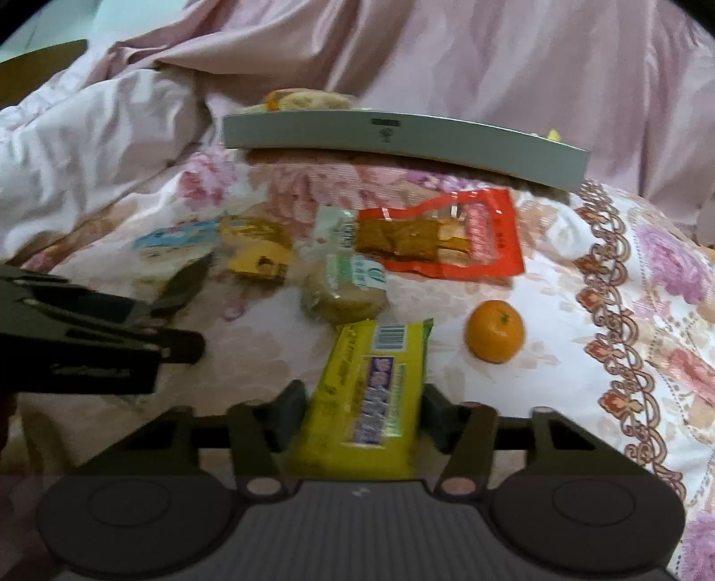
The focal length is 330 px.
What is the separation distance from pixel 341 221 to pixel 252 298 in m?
0.104

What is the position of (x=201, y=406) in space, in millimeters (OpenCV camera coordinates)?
(-81, 48, 149)

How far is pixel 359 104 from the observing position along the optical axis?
0.501 meters

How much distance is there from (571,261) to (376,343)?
0.617 ft

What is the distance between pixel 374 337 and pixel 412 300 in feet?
0.226

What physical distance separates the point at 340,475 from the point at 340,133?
0.251 m

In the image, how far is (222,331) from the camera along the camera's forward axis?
0.630 ft

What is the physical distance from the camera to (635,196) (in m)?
0.267

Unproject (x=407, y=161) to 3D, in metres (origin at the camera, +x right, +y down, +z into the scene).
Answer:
(0.039, -0.126, 0.257)

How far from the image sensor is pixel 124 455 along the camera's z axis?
5.5 centimetres

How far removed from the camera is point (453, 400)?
0.160 metres

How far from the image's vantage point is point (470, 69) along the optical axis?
1.360 ft

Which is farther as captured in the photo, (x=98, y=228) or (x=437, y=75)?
(x=437, y=75)

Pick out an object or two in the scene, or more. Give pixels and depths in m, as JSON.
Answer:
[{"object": "yellow wrapped bar", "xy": [371, 393], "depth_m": 0.129}, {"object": "small orange", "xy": [494, 331], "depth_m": 0.170}]

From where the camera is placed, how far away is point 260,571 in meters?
0.034

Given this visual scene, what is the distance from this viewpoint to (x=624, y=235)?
20.2cm

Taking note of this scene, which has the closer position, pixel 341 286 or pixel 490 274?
pixel 341 286

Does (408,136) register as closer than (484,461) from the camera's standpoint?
No
